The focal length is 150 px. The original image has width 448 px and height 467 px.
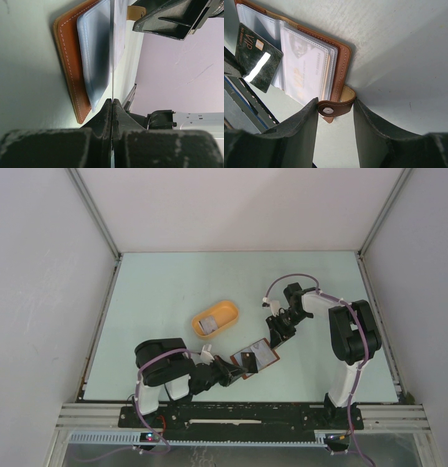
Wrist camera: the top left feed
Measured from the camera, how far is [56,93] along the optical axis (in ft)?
0.34

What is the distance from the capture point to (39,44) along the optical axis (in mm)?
80

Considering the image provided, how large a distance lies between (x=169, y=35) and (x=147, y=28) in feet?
0.12

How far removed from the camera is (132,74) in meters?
0.51

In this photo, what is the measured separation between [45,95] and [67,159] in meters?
0.07

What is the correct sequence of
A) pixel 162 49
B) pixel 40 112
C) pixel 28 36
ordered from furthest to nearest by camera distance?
1. pixel 162 49
2. pixel 40 112
3. pixel 28 36

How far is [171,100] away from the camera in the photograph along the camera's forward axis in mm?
709

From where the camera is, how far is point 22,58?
0.07 m

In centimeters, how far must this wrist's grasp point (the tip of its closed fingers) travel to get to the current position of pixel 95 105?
2.4

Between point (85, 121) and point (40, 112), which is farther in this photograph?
point (85, 121)

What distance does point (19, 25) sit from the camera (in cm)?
6.7

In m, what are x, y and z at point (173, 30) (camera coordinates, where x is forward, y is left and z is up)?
(0.227, -0.093, 0.081)

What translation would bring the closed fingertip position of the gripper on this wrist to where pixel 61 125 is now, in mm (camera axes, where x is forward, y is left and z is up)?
(-28, 41, -15)

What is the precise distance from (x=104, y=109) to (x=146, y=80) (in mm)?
633

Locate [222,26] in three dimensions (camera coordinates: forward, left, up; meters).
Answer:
(0.587, -0.442, 0.228)

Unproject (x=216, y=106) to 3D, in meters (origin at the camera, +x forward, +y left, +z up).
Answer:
(0.659, -0.466, -0.102)

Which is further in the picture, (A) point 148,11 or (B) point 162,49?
(B) point 162,49

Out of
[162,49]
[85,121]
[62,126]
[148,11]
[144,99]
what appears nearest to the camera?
[62,126]

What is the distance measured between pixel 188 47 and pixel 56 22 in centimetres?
66.9

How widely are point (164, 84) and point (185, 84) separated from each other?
9.1 cm

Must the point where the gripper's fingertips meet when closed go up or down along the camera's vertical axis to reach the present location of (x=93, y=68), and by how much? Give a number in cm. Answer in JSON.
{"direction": "up", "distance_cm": 3.2}

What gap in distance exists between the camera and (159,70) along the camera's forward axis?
2.277 feet

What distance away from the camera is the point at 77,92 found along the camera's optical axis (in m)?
0.13

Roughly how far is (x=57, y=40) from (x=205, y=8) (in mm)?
207

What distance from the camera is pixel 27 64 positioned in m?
0.07

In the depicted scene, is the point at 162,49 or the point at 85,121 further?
the point at 162,49

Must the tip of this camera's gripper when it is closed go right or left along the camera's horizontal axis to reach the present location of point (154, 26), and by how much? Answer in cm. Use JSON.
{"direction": "right", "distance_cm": 6.1}
